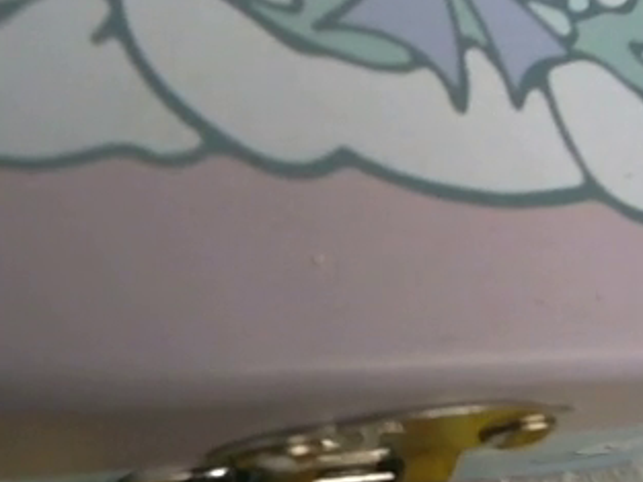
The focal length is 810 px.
Prompt: how far point <428, 97> from point <54, 392>
[mm] A rough figure will do.
Response: The direct distance between point <428, 97> and point <54, 392> works out to 30 mm.

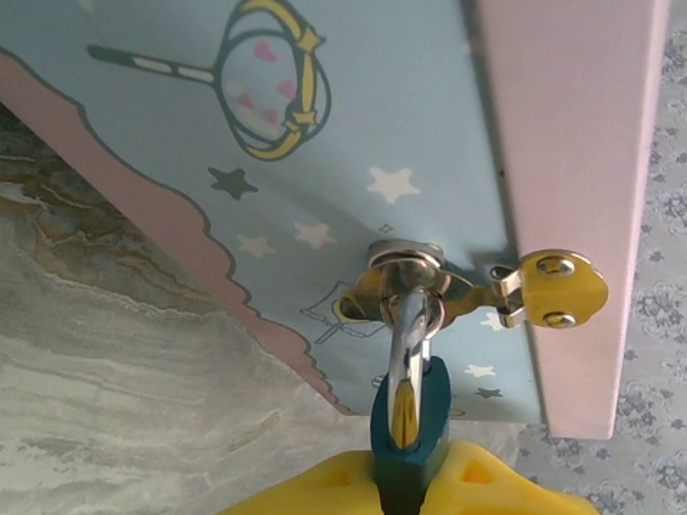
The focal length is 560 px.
Prompt: how far point <324, 451> from point <568, 191>
[mm] A rough figure will do.
Response: The direct distance between point <324, 451> and point <568, 191> works out to 204 mm.

